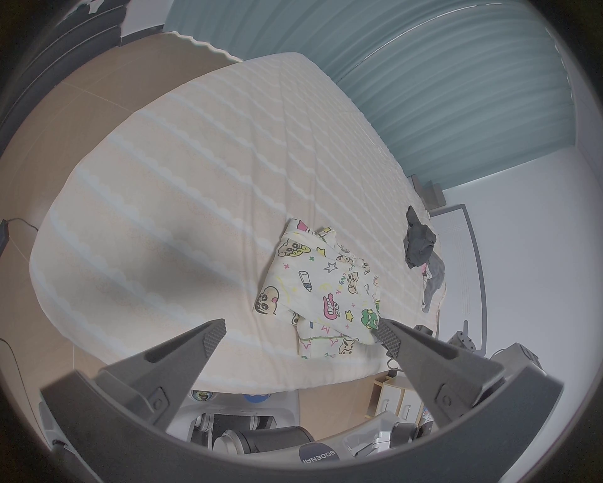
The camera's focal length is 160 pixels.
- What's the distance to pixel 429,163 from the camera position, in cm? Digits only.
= 136.3
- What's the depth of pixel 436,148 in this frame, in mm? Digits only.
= 1168
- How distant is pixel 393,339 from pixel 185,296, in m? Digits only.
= 0.230
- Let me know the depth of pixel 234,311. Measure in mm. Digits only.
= 216
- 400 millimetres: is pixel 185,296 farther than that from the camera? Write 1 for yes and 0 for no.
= 0
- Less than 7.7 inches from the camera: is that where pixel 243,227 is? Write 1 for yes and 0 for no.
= 0
